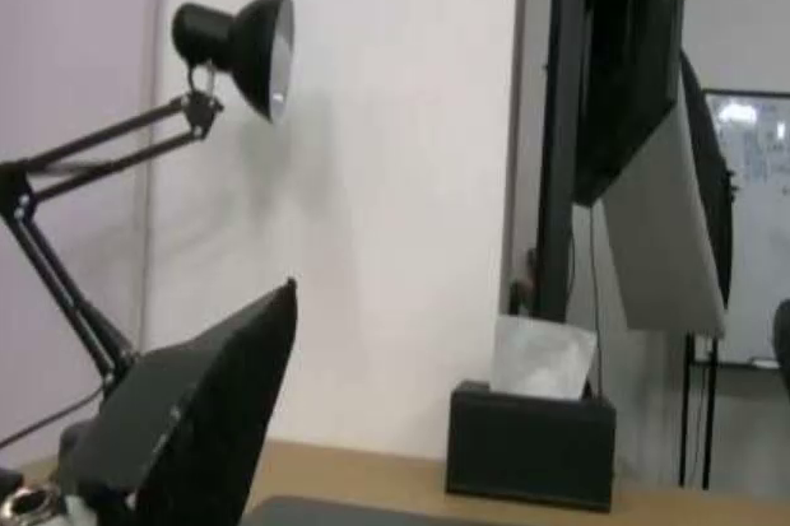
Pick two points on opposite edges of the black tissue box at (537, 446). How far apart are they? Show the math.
Actual size ≈ 19.3 cm
Endpoints: (449, 436), (613, 456)
Size in pixels = √((613 − 449)² + (456 − 436)²) = 165 px
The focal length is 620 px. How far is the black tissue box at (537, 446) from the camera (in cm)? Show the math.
Depth = focal length × actual size ÷ size in pixels = 620 × 19.3 ÷ 165 = 72.5 cm
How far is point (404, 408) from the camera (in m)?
0.890
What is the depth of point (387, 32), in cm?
88.6
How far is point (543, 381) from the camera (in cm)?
77.9
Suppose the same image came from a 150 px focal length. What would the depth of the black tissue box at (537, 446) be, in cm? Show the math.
Depth = focal length × actual size ÷ size in pixels = 150 × 19.3 ÷ 165 = 17.5 cm
